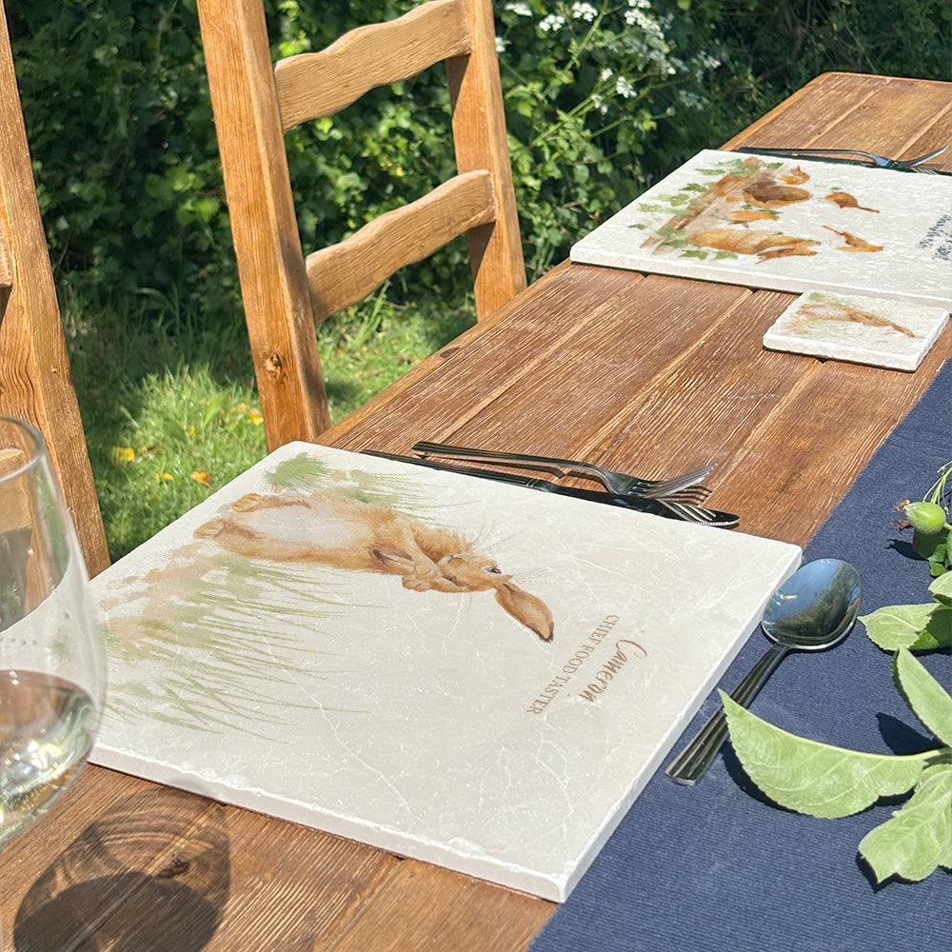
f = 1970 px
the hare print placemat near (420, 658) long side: 12 inches.
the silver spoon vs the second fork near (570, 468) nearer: The silver spoon.
